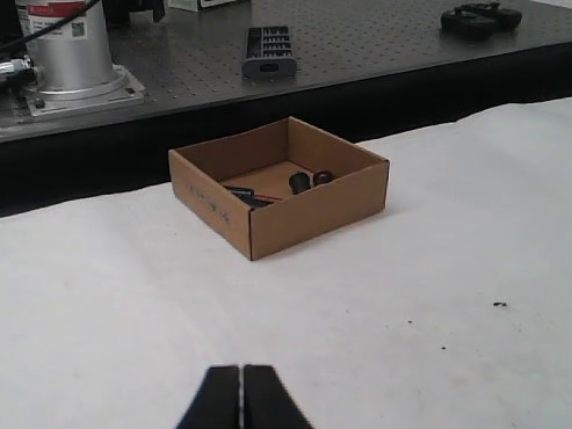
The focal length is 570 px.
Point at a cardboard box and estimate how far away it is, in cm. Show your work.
Location: (313, 213)
Endpoints: (192, 211), (384, 157)
Apparent span = √((384 - 192)² + (211 - 157)²) = 199 px
Physical span ≈ 18.2 cm
Depth = focal length · physical span / apparent span = 570 · 18.2 / 199 = 52.1 cm
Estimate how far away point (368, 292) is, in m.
0.43
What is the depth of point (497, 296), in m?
0.42
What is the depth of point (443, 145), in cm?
64.9
